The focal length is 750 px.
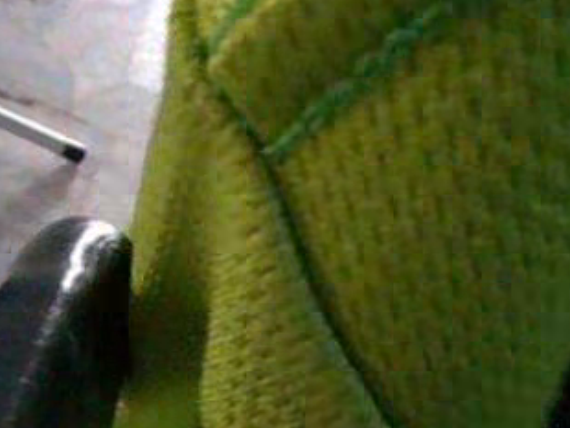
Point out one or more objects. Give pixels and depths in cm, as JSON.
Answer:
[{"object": "green cloth", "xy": [431, 204], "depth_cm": 5.5}]

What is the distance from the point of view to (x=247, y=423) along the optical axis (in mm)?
63

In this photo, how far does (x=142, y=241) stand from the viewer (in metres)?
0.077

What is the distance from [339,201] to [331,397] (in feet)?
0.052

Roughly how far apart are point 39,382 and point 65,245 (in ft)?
0.077

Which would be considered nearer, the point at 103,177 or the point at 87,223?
the point at 87,223

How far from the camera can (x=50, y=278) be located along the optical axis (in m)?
0.077

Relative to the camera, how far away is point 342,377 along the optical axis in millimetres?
59

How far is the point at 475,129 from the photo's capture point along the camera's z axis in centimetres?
5.4

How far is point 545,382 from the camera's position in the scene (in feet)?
0.202

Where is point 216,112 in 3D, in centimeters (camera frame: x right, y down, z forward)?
(-0.5, -0.8, 5.8)

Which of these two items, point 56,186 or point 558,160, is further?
point 56,186

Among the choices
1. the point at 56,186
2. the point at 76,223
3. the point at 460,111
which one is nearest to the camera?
the point at 460,111

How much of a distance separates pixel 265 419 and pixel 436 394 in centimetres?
1.4

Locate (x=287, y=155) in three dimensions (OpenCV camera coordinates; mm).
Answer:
(0, -4, 57)

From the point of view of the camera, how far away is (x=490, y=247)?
2.19 inches

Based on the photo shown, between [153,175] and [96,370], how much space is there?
0.022 m

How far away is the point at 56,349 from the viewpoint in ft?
0.220
